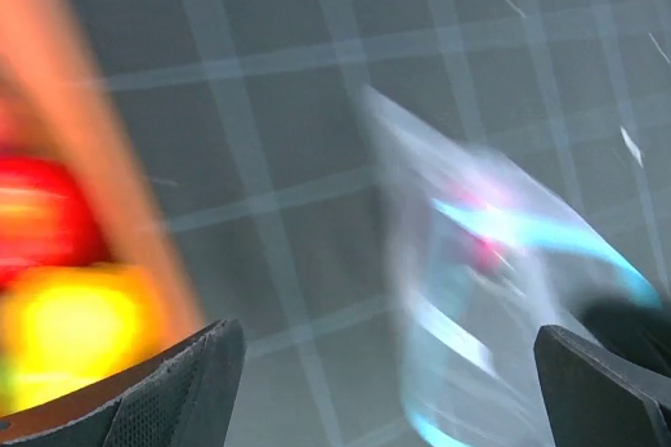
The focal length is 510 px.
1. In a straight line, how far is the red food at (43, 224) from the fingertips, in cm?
22.7
